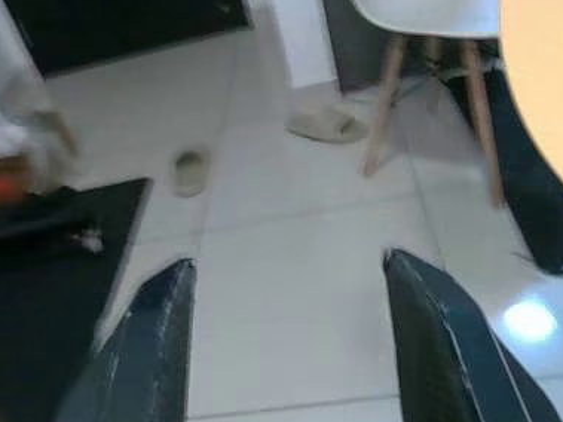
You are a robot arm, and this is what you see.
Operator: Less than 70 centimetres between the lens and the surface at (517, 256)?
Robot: no
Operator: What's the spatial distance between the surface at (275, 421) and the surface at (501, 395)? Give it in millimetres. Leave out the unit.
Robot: 914
